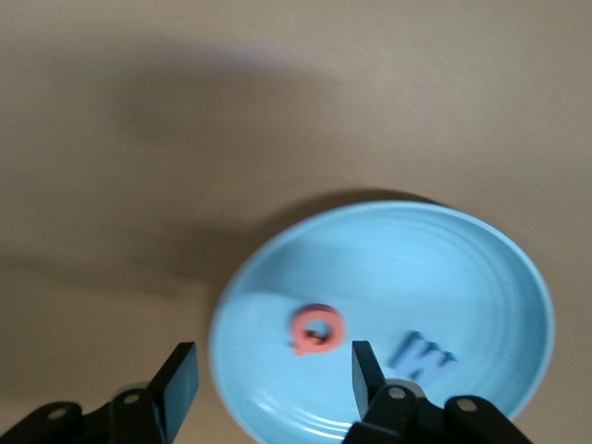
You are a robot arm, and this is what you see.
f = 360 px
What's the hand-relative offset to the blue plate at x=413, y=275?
I can touch the blue plate with my fingertips by moving 3in to the right, 1in up and 2in forward.
